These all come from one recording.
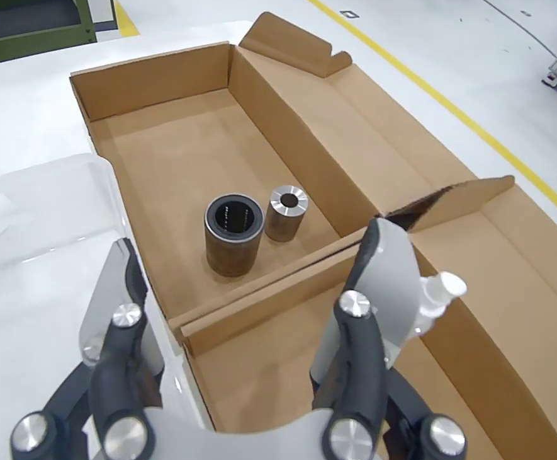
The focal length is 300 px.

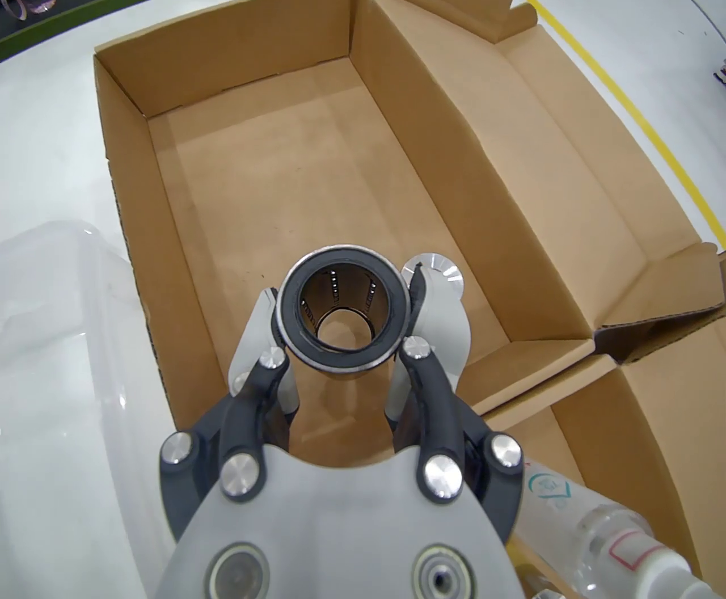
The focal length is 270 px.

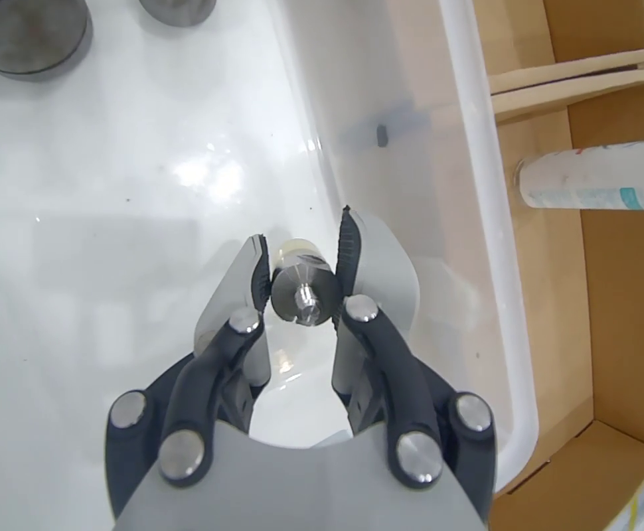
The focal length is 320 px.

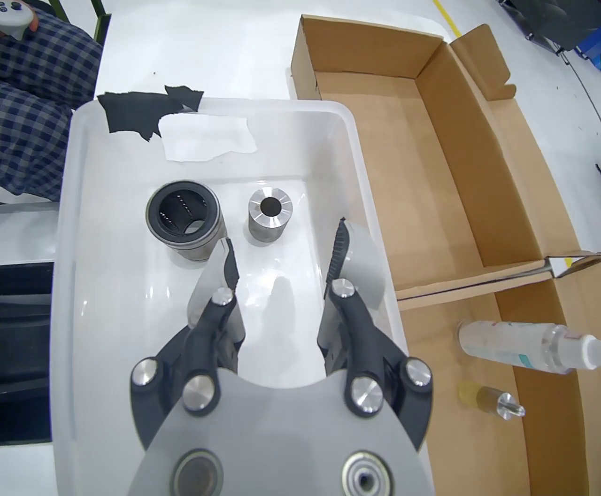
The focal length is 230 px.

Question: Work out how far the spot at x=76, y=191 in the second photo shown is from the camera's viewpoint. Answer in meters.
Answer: 0.225m.

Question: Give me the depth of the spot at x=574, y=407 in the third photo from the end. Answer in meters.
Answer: Around 0.170m.

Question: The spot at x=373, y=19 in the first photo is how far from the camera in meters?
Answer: Its depth is about 2.280m.

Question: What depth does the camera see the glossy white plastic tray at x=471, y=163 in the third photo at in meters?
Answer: Somewhere near 0.098m.

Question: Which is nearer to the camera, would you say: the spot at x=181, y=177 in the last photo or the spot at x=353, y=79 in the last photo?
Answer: The closer one is the spot at x=181, y=177 in the last photo.

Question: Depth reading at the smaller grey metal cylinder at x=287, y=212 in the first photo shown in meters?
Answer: It's about 0.294m away.

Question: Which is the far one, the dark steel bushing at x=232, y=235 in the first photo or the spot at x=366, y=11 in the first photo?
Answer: The spot at x=366, y=11 in the first photo is the more distant one.

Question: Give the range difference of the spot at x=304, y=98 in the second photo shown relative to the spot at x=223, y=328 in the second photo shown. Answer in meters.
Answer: The spot at x=304, y=98 in the second photo shown is 0.051m farther back.

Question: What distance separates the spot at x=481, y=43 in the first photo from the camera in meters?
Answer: 2.491m.

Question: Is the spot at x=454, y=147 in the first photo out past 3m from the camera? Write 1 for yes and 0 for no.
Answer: 0

